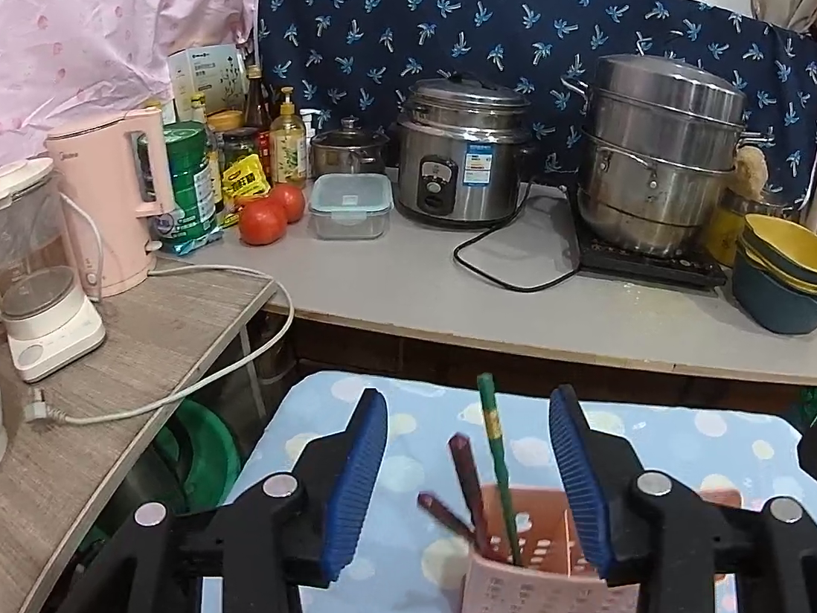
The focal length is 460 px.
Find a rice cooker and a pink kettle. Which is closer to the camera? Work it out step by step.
Rice cooker: at (462, 156), depth ≈ 78.2 cm
Pink kettle: at (109, 201), depth ≈ 47.3 cm
Depths: 47.3 < 78.2
Answer: pink kettle
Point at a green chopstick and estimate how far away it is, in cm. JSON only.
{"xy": [497, 465], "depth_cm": 26.0}
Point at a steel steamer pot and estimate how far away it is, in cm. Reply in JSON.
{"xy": [663, 152], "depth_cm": 65.5}
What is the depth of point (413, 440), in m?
0.475
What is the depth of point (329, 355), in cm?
76.6
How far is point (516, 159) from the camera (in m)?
0.846
